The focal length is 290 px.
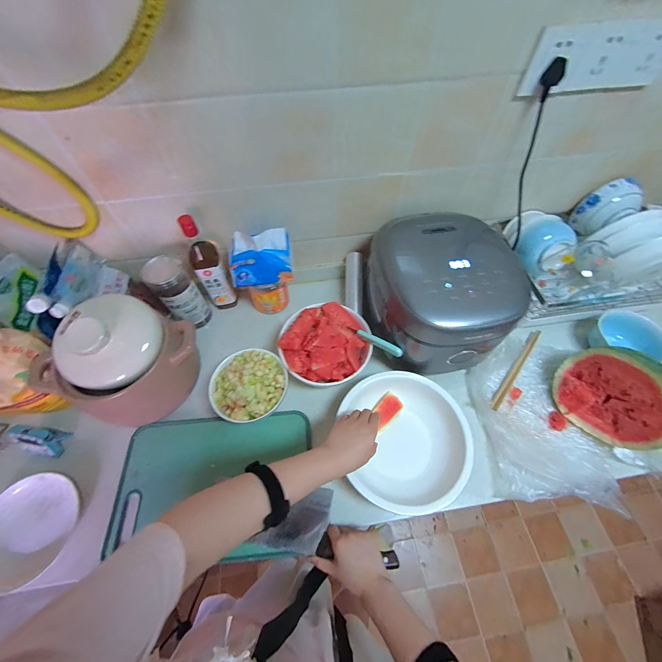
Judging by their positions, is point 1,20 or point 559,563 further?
point 559,563

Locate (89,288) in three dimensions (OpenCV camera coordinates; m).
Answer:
(-0.502, -0.089, 0.595)

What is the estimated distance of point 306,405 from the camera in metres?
0.608

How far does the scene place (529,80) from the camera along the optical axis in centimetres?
47.5

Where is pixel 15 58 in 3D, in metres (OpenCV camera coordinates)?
(-0.408, -0.352, 0.371)

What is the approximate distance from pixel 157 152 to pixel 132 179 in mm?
75

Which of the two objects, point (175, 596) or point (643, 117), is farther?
point (643, 117)

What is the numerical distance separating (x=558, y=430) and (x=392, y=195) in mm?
603

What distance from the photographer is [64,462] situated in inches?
22.79

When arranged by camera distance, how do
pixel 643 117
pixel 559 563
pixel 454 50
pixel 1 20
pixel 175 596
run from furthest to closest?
pixel 559 563, pixel 643 117, pixel 454 50, pixel 1 20, pixel 175 596

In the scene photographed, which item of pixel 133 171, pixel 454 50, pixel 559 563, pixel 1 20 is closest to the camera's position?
pixel 1 20

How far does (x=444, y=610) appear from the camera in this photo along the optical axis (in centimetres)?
100.0

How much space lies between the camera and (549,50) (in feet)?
1.457

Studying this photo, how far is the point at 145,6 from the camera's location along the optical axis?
0.945ft

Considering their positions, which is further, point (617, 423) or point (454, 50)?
point (617, 423)

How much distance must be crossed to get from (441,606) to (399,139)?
1.435m

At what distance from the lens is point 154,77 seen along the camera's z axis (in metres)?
0.408

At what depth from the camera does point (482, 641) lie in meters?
0.944

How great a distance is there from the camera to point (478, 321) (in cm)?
48.1

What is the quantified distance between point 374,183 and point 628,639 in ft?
5.311

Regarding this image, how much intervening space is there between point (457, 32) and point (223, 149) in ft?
1.328

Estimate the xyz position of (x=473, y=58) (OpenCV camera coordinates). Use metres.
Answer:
(0.223, -0.427, 0.449)

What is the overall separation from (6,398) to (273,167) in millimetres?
676
